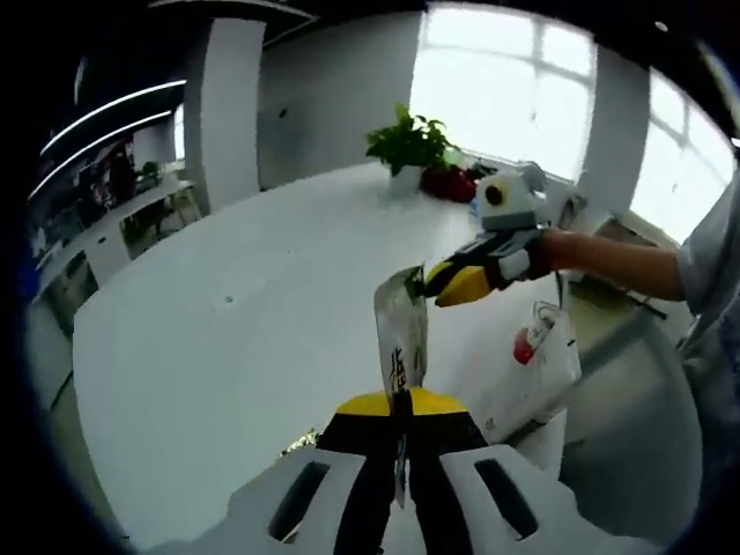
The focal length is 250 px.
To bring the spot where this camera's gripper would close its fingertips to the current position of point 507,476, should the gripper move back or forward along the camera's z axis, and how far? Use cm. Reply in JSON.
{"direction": "back", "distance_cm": 7.9}

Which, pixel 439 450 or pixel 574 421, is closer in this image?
pixel 439 450

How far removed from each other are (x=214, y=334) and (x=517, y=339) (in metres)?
0.426

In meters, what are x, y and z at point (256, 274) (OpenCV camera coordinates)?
(-0.287, -0.022, 0.454)

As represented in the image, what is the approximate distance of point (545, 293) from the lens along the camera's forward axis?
48.3 centimetres

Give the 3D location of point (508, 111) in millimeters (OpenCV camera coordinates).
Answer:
(1014, -1536, 1589)

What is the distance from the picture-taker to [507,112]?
1600mm

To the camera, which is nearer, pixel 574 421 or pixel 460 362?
pixel 460 362

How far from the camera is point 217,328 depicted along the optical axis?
0.328m

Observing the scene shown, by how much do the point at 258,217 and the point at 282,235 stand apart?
0.638ft

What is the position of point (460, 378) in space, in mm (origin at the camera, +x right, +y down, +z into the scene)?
(91, 127, 307)

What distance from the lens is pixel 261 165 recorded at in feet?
8.740

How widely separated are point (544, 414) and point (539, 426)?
0.068 ft

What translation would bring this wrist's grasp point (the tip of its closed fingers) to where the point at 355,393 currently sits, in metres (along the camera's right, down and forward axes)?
(-0.044, 0.084, 0.155)

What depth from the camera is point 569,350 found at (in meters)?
0.125

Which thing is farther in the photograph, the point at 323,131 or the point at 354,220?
the point at 323,131

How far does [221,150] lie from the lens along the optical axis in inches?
65.92

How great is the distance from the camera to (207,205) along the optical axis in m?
1.821

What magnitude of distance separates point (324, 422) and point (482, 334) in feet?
0.892

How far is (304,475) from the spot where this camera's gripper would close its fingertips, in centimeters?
7.9

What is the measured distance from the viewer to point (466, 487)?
0.043 meters

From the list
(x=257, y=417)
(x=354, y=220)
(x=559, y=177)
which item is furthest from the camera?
(x=559, y=177)

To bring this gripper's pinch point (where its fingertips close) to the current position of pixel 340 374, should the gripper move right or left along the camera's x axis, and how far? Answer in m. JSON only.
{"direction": "left", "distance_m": 0.067}

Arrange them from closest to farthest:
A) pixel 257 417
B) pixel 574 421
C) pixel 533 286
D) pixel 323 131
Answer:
1. pixel 257 417
2. pixel 533 286
3. pixel 574 421
4. pixel 323 131

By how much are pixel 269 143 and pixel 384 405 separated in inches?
133.96

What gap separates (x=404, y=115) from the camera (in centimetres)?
84.0

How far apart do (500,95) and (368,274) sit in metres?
2.197
